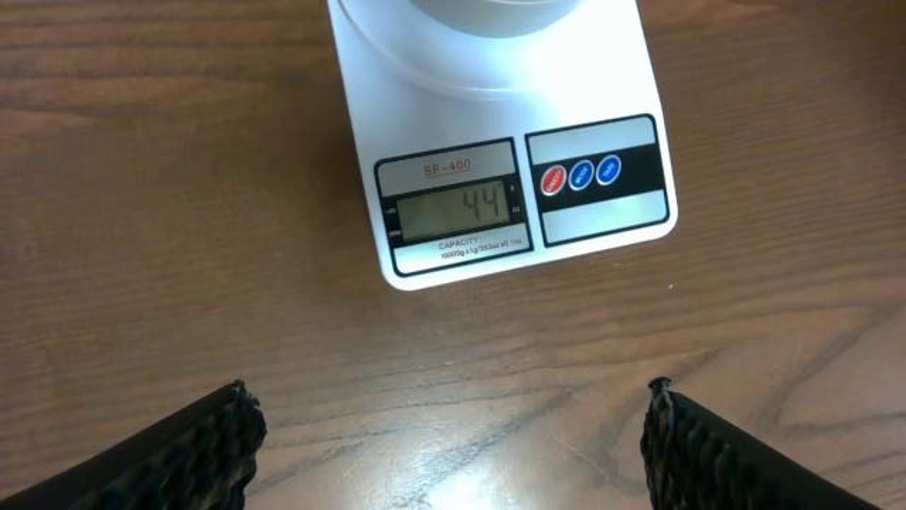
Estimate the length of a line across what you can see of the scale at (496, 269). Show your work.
Actual size: about 15.1 cm
Opposite edges: (357, 148), (657, 89)
Apparent size = sqrt((657 - 357)^2 + (148 - 89)^2) = 306 px
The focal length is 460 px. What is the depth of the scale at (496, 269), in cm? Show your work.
Distance = focal length * actual size / apparent size = 460 * 15.1 / 306 = 22.7 cm
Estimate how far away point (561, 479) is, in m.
0.23
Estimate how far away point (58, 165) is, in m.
0.22
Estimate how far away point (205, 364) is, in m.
0.22
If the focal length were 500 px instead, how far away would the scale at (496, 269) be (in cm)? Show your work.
Distance = focal length * actual size / apparent size = 500 * 15.1 / 306 = 24.7 cm
